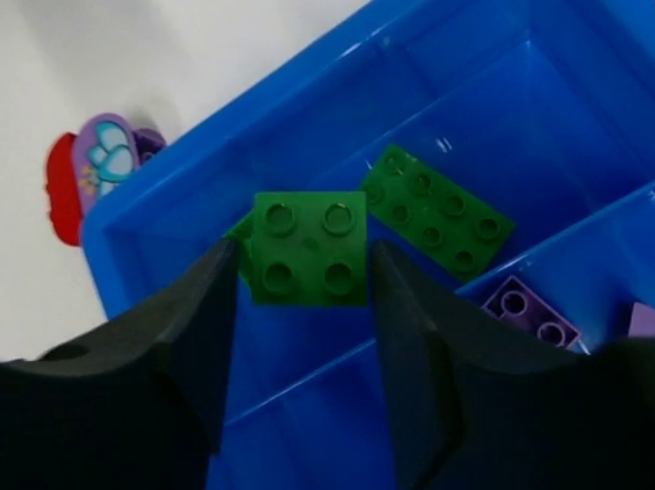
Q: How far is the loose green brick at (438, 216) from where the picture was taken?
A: 0.221 m from the camera.
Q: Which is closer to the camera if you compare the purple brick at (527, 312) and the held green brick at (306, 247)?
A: The held green brick, by the look of it.
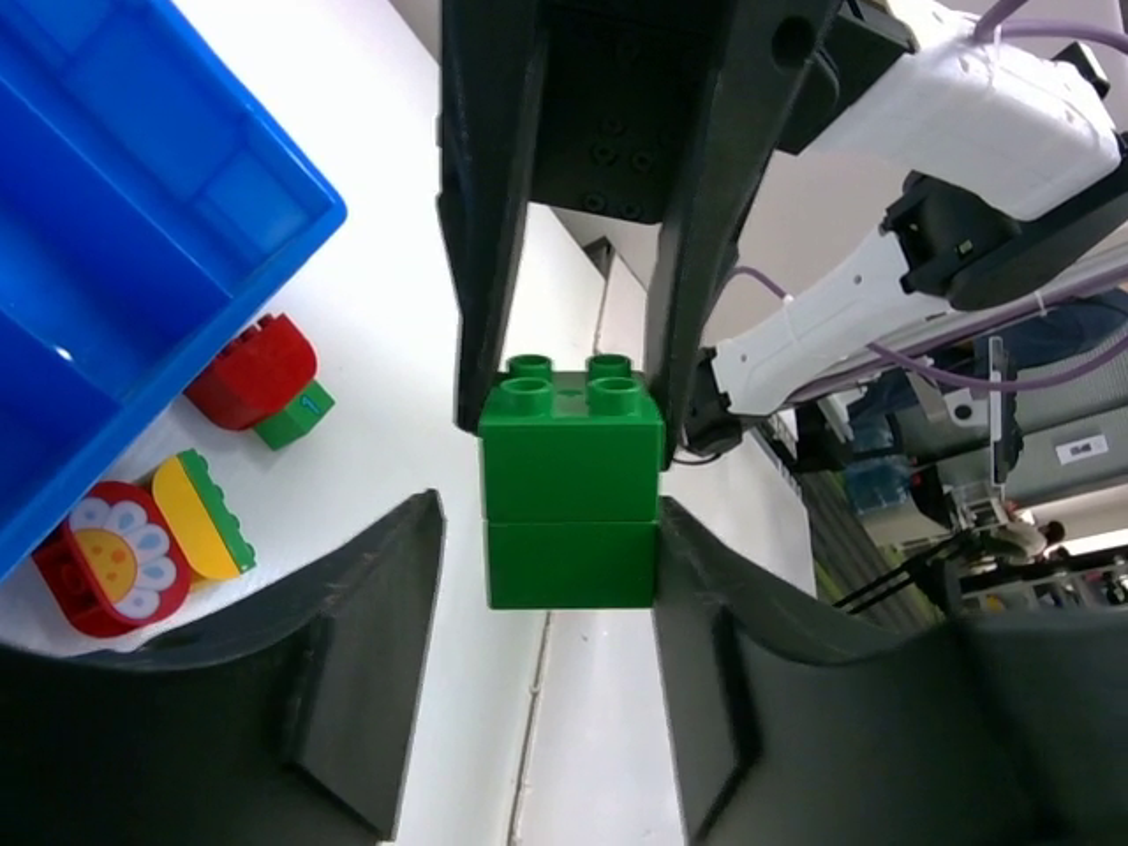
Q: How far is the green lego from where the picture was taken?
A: 0.122 m from the camera.
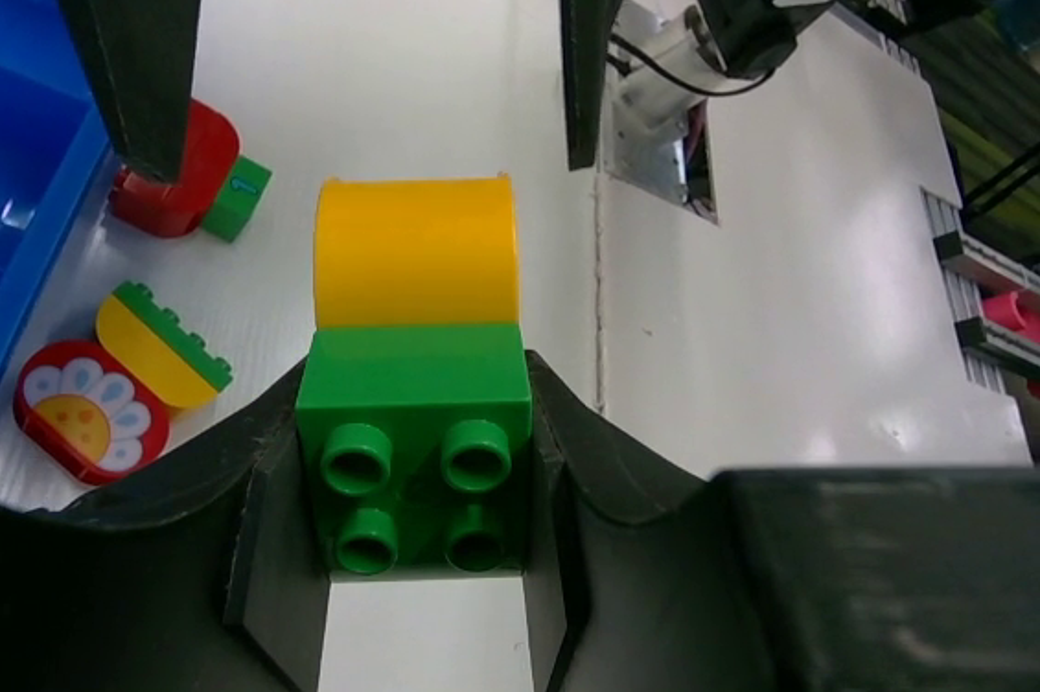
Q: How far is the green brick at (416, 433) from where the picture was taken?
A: 0.104 m from the camera.
